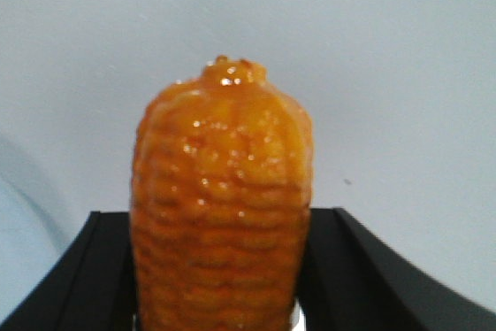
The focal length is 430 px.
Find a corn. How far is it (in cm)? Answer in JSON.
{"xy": [222, 184], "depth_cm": 8.4}
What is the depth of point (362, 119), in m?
0.211
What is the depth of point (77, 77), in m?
0.225
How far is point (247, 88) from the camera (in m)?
0.097
